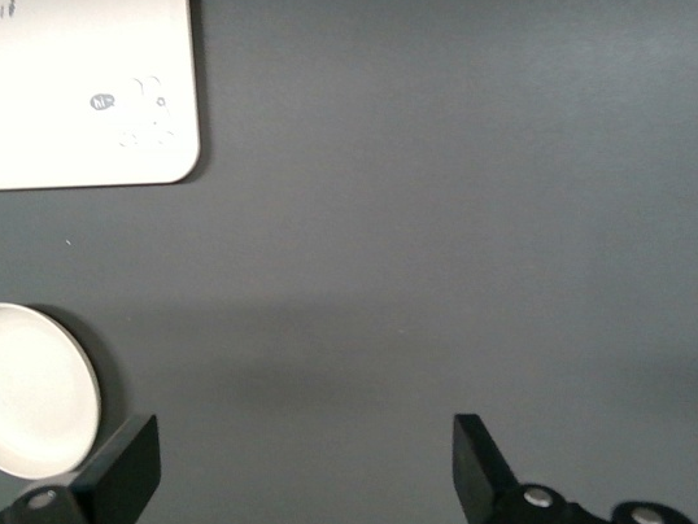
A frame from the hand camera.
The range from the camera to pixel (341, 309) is 0.466 m.
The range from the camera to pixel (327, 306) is 0.469 m.
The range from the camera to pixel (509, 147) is 0.414 m.
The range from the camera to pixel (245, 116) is 0.450 m.
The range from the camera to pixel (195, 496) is 0.537 m.
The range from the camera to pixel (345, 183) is 0.444 m.
